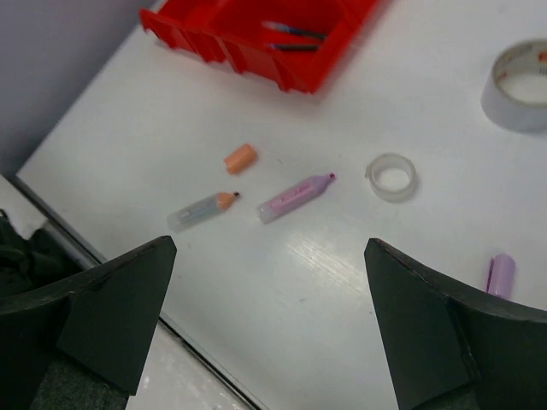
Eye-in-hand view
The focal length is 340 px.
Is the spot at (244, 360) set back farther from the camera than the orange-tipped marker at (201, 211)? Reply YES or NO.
NO
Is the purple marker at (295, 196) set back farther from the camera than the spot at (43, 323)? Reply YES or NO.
YES
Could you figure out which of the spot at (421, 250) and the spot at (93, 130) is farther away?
The spot at (93, 130), by depth.
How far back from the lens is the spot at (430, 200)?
The depth is 36.3 cm.
